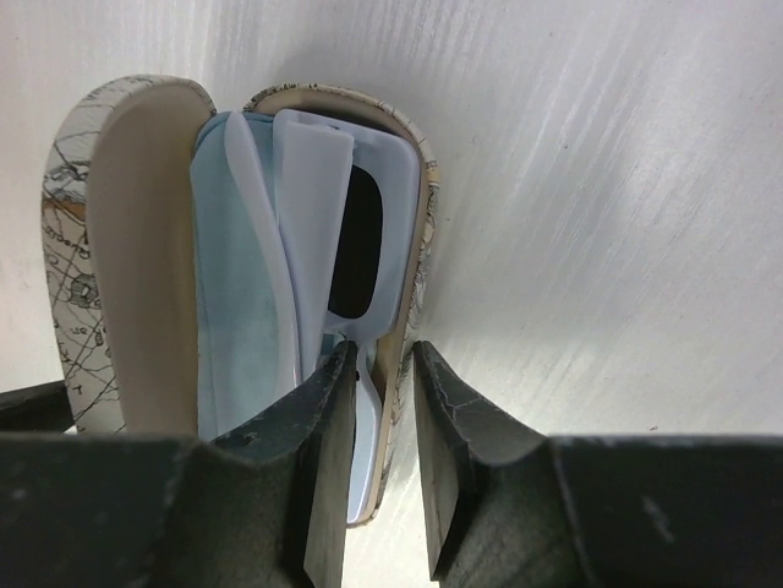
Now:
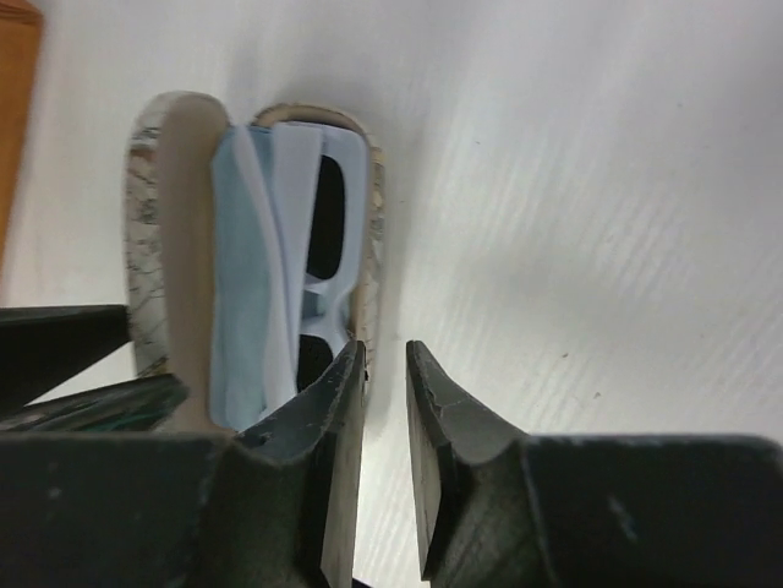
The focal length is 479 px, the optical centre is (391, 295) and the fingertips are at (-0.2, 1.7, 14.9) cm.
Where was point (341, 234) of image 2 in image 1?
[376, 269]
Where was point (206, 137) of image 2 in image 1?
[179, 136]
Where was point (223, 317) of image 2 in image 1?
[214, 357]
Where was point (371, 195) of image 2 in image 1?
[421, 228]
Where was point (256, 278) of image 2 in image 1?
[255, 307]
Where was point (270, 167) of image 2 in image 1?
[275, 165]
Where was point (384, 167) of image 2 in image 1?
[439, 187]
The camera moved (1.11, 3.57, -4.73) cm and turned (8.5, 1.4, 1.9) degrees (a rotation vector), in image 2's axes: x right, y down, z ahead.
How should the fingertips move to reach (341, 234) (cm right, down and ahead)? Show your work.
In image 1: (376, 269)
Lens distortion: small
With the camera's turn undone = (376, 269) rotated by (-8.5, -1.4, -1.9) degrees = (365, 341)
Parallax in y = 341 - 234 = 107 px
Pixels from centre = 341 - 295 = 46 px
Depth = (focal length * move down - pixels from centre * move ahead) / parallax = (479 * 3.57 - 46 * (-4.73)) / 107 = (1710.03 - (-217.58)) / 107 = 1927.61 / 107 = 18.0 cm
Right of the camera = (x - centre x) * depth / focal length = (341 - 391) * 18.0 / 479 = -1.9 cm
Down from the camera = (y - centre y) * depth / focal length = (234 - 295) * 18.0 / 479 = -2.3 cm
Offset = (right, down, depth) - fingertips = (-1.9, -2.3, 18.0) - (-0.2, 1.7, 14.9) = (-1.7, -4.0, 3.1) cm
Would the fingertips close on that exact spot? no
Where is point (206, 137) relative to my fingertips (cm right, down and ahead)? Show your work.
In image 1: (179, 136)
Lens distortion: small
With the camera's turn undone = (179, 136) rotated by (-8.5, -1.4, -1.9) degrees = (169, 217)
Parallax in y = 217 - 137 = 80 px
Pixels from centre = 217 - 295 = -78 px
Depth = (focal length * move down - pixels from centre * move ahead) / parallax = (479 * 3.57 - (-78) * (-4.73)) / 80 = (1710.03 - 368.94) / 80 = 1341.09 / 80 = 16.8 cm
Right of the camera = (x - centre x) * depth / focal length = (206 - 391) * 16.8 / 479 = -6.5 cm
Down from the camera = (y - centre y) * depth / focal length = (137 - 295) * 16.8 / 479 = -5.5 cm
Offset = (right, down, depth) - fingertips = (-6.5, -5.5, 16.8) - (-0.2, 1.7, 14.9) = (-6.3, -7.2, 1.9) cm
Would the fingertips close on that exact spot? no
